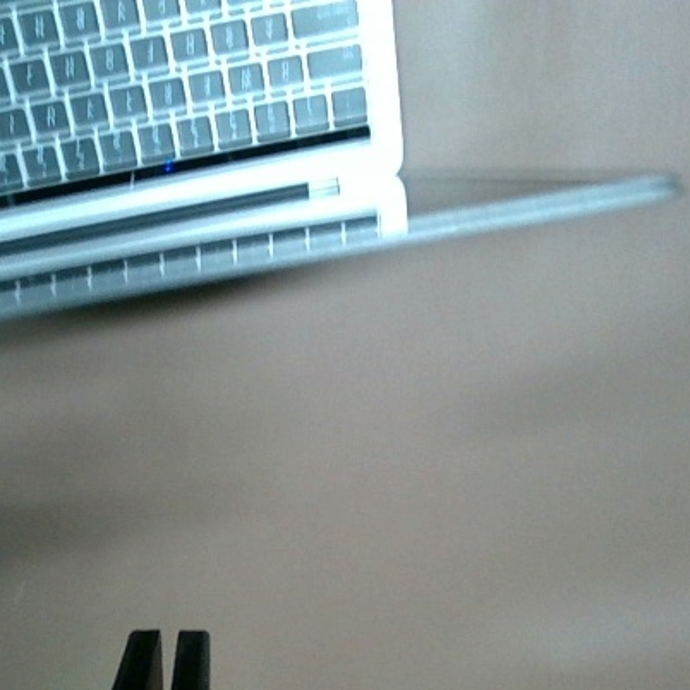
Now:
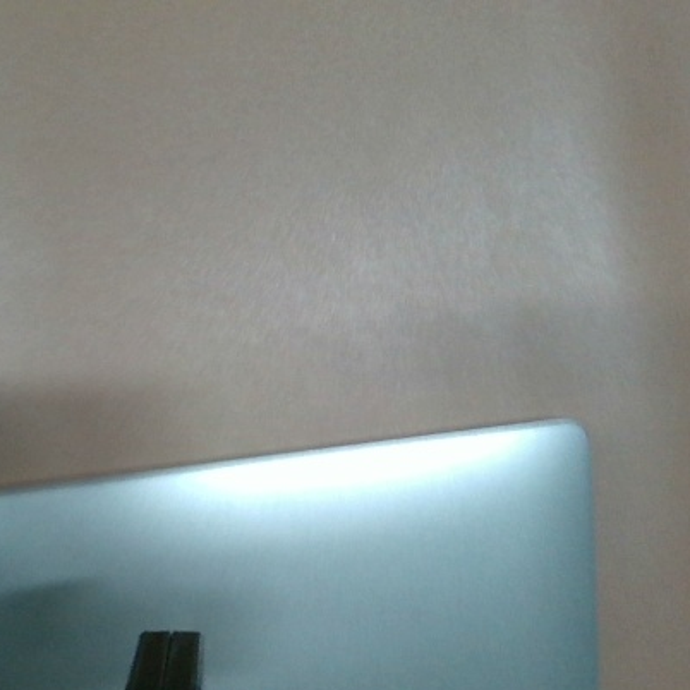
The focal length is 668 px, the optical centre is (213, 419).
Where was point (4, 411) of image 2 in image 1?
out of view
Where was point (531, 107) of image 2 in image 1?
out of view
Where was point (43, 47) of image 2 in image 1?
out of view
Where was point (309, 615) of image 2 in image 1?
out of view
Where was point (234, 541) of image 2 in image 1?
out of view
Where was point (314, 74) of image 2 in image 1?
out of view
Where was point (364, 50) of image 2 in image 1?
out of view
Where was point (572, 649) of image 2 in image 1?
out of view
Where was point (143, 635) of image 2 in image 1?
on the gripper
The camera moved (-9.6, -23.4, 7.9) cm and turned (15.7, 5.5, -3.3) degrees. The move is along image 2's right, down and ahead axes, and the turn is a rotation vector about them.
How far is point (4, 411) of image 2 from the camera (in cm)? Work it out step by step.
Match in image 1: out of view, so can't triangulate
Depth by eye: about 23.0 cm
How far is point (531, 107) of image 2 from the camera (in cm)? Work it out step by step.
Match in image 1: out of view, so can't triangulate
Depth by eye: about 24.4 cm
